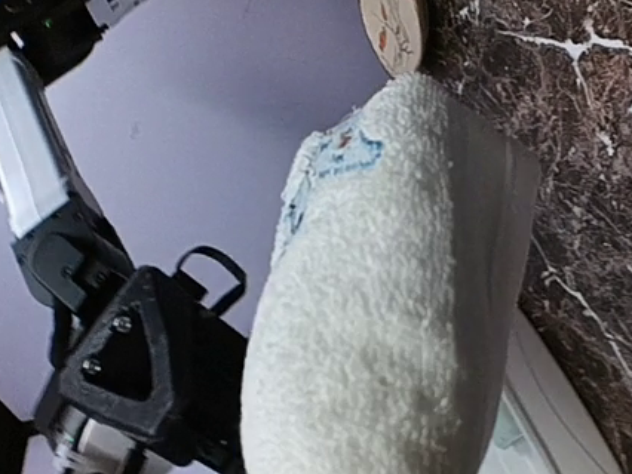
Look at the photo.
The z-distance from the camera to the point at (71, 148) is 0.75 m.
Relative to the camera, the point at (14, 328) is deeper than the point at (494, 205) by 0.77 m.
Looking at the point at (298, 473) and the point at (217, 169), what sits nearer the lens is the point at (298, 473).
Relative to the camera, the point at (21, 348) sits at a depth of 0.90 m.
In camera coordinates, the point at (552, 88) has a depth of 0.35 m.
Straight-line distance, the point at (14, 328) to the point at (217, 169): 0.52 m.
